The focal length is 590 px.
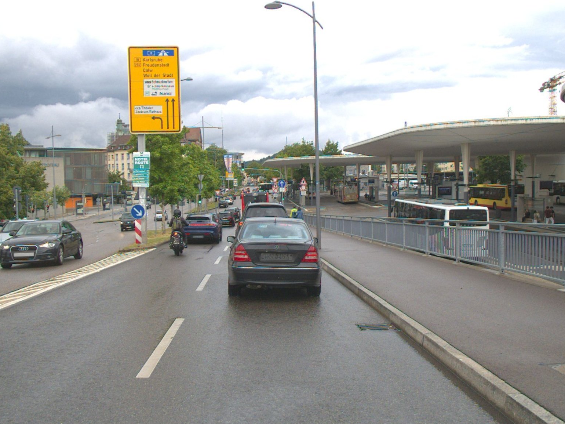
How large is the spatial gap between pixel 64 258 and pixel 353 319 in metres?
13.9

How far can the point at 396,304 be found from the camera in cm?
880

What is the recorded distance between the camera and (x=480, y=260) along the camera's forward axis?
1320cm

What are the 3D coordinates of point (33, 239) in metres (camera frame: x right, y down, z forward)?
(-8.16, 0.86, 19.21)

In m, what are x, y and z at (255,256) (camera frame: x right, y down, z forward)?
(-0.45, 0.70, 9.83)

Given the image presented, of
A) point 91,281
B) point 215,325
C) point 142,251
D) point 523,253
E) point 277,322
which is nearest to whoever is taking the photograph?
point 215,325

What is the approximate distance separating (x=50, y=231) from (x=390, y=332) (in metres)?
17.8

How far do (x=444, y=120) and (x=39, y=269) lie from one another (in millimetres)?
26508

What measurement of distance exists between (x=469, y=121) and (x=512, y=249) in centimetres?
2514

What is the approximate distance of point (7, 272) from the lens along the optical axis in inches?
669

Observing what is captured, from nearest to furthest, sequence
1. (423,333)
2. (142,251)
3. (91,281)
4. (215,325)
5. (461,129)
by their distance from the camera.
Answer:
(423,333), (215,325), (91,281), (142,251), (461,129)

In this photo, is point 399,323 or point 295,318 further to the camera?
point 295,318

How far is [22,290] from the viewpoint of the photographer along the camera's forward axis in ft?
39.4

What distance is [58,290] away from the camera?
11356 millimetres

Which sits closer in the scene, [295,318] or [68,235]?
[295,318]

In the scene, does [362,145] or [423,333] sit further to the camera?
[362,145]

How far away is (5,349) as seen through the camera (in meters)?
6.60

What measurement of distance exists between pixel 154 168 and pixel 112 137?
10.1 m

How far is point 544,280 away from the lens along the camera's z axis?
418 inches

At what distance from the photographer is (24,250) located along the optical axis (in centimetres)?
1879

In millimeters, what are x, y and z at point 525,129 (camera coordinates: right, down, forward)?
(14251, -4615, 35148)

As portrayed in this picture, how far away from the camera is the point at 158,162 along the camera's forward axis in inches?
1442

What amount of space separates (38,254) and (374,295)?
505 inches
